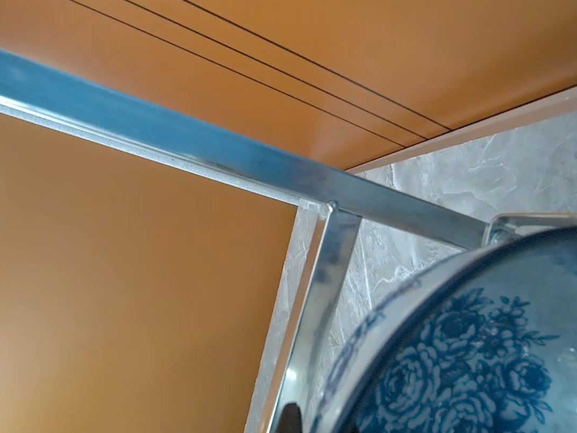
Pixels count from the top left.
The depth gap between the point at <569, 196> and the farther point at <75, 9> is 13.8 cm.
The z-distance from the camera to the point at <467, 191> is 25.9 cm.
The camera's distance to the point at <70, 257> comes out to 62.2 cm.
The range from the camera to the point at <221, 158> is 10.9 cm.
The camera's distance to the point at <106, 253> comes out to 63.6 cm.
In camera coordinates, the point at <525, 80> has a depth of 23.2 cm.
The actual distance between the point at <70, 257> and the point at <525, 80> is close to 66.2 cm.
